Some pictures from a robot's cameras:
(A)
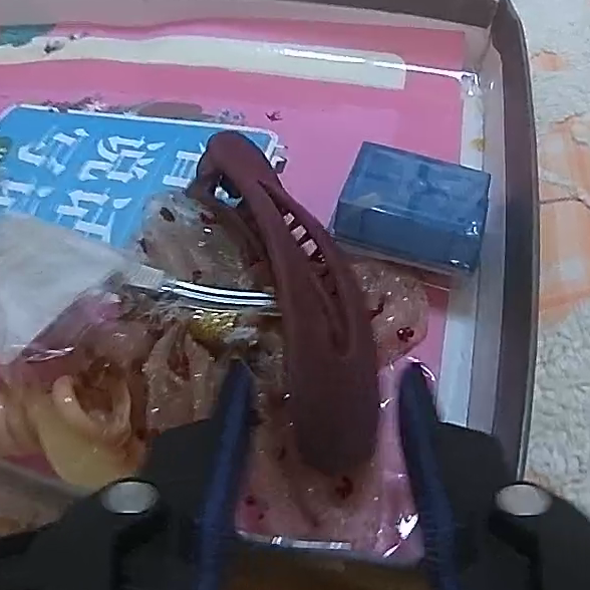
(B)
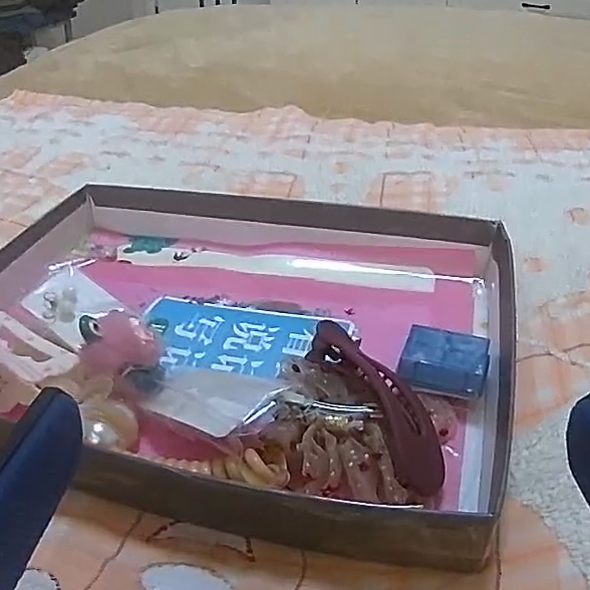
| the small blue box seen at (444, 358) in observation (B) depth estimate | 279 millimeters |
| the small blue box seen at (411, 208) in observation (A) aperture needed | 41 millimeters |
